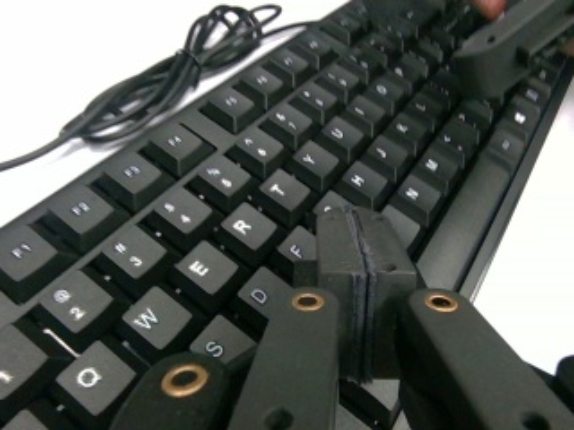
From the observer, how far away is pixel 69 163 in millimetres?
156

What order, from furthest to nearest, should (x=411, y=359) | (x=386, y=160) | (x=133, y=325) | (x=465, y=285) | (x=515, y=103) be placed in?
(x=515, y=103), (x=386, y=160), (x=465, y=285), (x=133, y=325), (x=411, y=359)

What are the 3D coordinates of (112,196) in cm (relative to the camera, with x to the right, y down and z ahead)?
(-5.6, -0.6, 13.0)

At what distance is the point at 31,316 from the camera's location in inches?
4.21

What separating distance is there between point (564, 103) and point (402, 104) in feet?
0.383

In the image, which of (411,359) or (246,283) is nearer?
(411,359)

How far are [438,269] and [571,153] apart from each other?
0.128 m

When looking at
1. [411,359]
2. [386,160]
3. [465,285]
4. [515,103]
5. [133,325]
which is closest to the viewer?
[411,359]

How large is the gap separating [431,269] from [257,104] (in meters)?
0.092

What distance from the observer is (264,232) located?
0.126 meters

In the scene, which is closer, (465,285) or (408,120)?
(465,285)

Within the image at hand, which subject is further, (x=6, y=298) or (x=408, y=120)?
(x=408, y=120)

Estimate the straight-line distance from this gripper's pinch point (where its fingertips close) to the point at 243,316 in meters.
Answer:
0.037

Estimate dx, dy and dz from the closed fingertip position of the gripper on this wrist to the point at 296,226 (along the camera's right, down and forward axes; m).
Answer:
(-0.015, -0.004, 0.016)

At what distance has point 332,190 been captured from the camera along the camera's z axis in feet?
0.468

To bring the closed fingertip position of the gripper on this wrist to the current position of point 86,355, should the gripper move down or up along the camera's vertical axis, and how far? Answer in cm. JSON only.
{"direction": "down", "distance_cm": 2.8}

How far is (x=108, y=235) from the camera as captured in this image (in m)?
0.122

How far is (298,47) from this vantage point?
0.182m

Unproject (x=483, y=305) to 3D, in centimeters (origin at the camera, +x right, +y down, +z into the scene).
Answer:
(7.3, 3.4, 13.9)

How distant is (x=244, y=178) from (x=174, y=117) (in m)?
0.041

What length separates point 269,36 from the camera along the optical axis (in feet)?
0.689

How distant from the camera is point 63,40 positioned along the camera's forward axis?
0.196 m

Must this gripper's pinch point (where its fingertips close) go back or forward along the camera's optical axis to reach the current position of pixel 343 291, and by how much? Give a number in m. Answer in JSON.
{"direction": "back", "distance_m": 0.041}

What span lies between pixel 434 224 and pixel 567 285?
0.206ft

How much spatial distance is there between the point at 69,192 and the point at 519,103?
199 mm

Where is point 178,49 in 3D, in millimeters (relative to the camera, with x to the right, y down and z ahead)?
(-55, -85, 203)

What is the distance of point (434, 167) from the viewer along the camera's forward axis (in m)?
0.152
